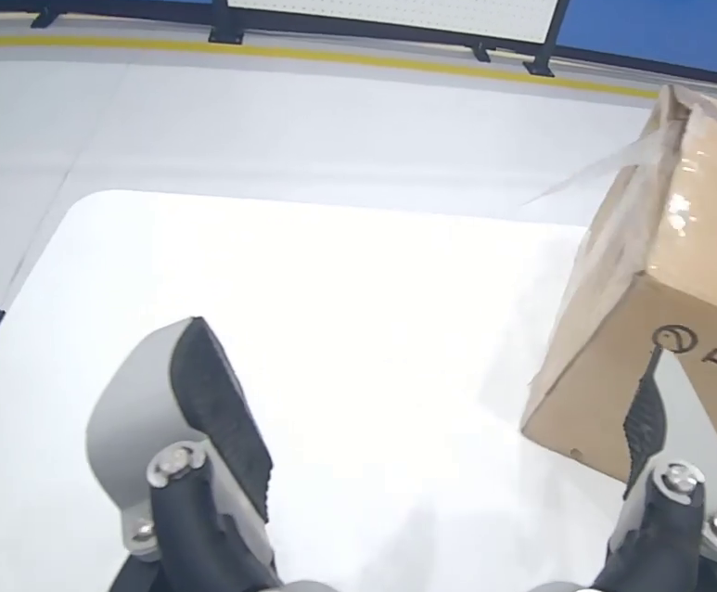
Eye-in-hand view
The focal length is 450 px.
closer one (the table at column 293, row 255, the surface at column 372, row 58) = The table at column 293, row 255
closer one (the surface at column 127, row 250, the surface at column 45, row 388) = The surface at column 45, row 388
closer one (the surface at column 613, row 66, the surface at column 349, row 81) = The surface at column 349, row 81
